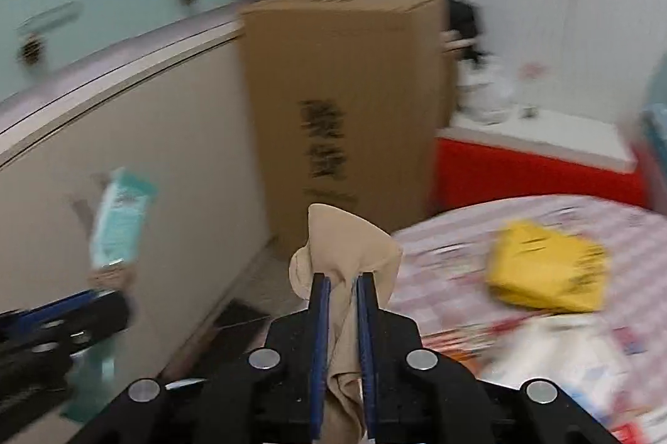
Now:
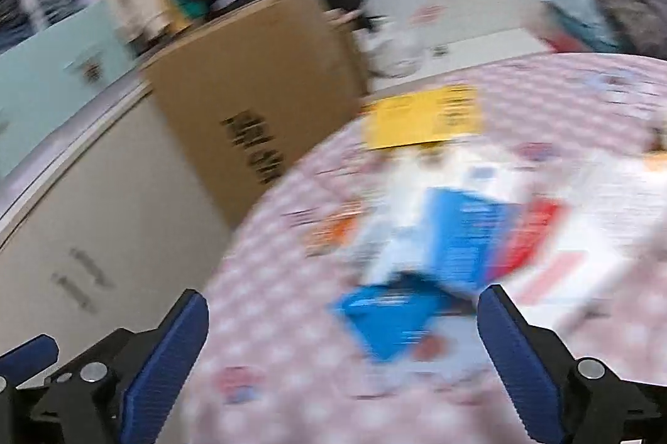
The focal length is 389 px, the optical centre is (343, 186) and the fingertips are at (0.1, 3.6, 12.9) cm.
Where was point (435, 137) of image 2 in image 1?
[559, 301]
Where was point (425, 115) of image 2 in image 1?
[557, 267]
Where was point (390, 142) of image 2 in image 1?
[511, 280]
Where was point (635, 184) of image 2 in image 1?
out of view
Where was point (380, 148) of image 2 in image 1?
[500, 282]
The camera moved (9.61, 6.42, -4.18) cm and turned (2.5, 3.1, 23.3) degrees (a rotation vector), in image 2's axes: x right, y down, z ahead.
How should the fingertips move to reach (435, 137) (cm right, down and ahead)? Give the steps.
In image 1: (559, 301)
Lens distortion: too large to triangulate
Depth ≈ 29.1 cm
Right of the camera ≈ 7.1 cm
Down from the camera ≈ -3.7 cm
Offset = (right, down, depth) - fingertips = (7.1, -3.7, 29.1) - (0.1, 3.6, 12.9) = (7.0, -7.3, 16.2) cm
Between the fingers? no
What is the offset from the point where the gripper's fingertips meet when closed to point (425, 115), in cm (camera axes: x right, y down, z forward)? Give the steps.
In image 1: (557, 267)
Lens distortion: too large to triangulate
Depth ≈ 30.6 cm
Right of the camera ≈ 6.6 cm
Down from the camera ≈ -5.8 cm
Offset = (right, down, depth) - fingertips = (6.6, -5.8, 30.6) - (0.1, 3.6, 12.9) = (6.5, -9.4, 17.7) cm
Between the fingers? no
